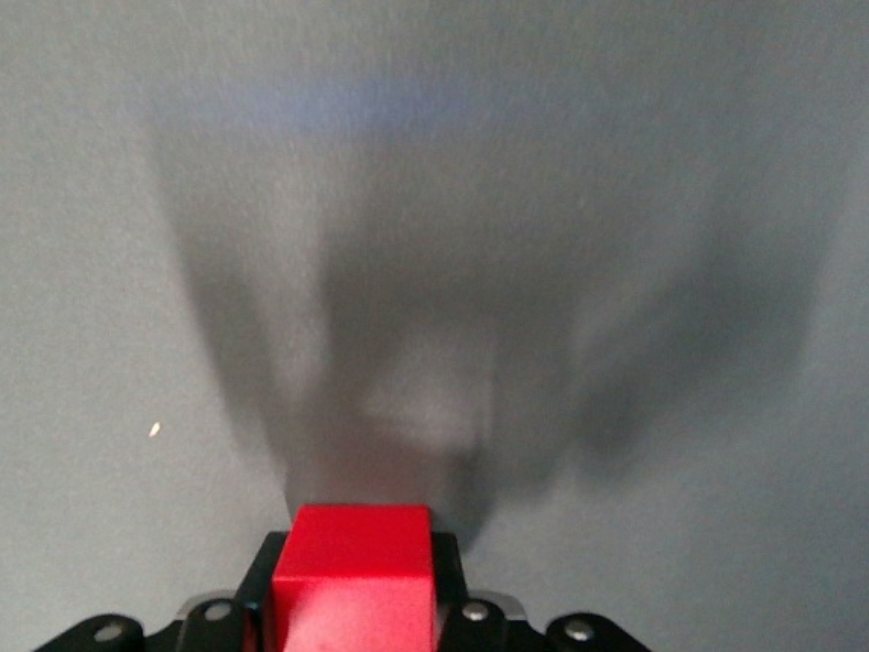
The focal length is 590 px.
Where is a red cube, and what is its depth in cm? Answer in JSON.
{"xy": [354, 573], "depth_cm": 12.5}
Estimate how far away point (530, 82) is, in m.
0.108
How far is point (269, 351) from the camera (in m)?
0.139
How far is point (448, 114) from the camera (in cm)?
11.2
